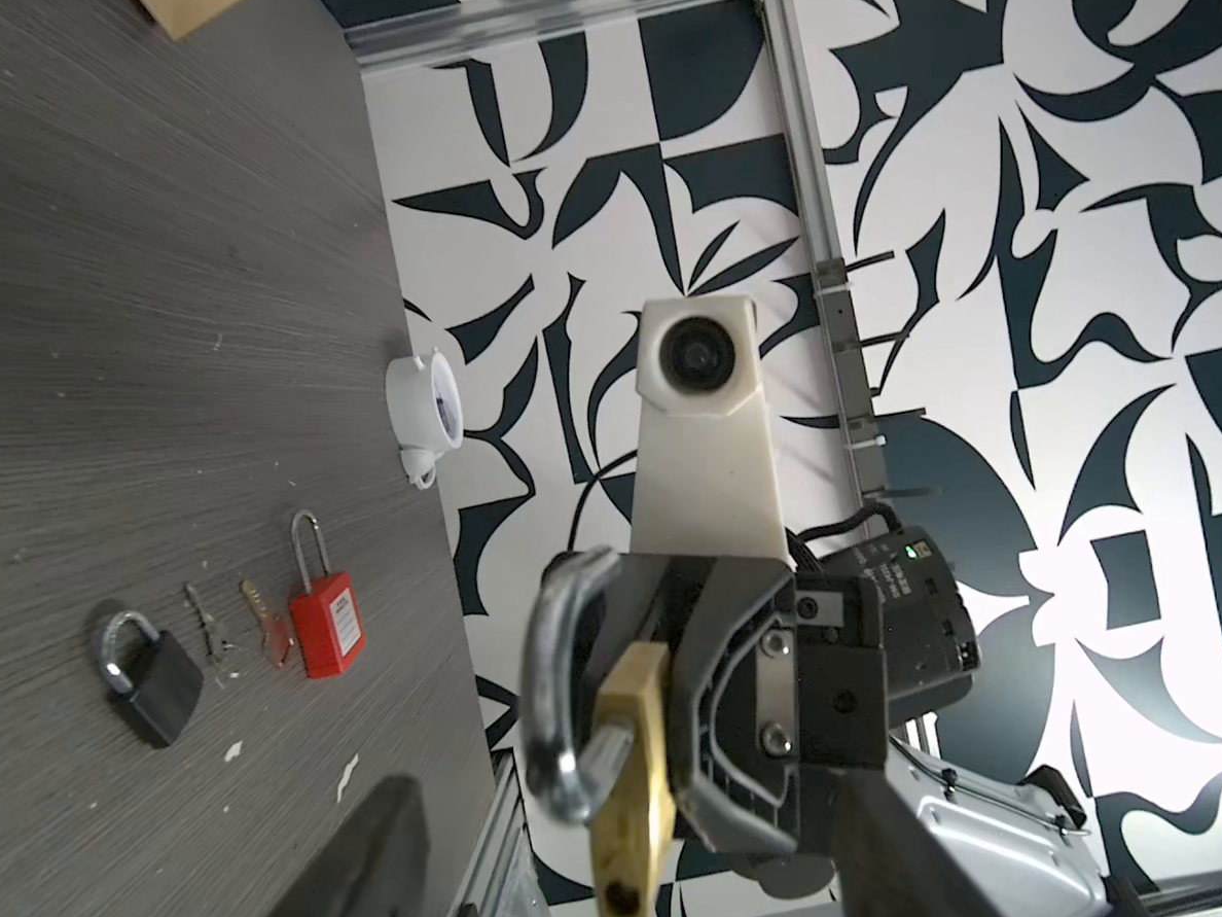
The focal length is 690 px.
<question>hey, quick one: which side does the black padlock at pixel (x=151, y=677) need to scoot toward to be centred horizontally in the picture?</question>
<answer>right</answer>
<question>camera-relative depth of the red padlock at pixel (x=323, y=609) versus the black padlock at pixel (x=151, y=677): closer or farther?</question>
<answer>farther</answer>
<question>In this wrist photo, which way must the red padlock at pixel (x=323, y=609) be shifted sideways to sit at the horizontal centre?</question>
<answer>right</answer>
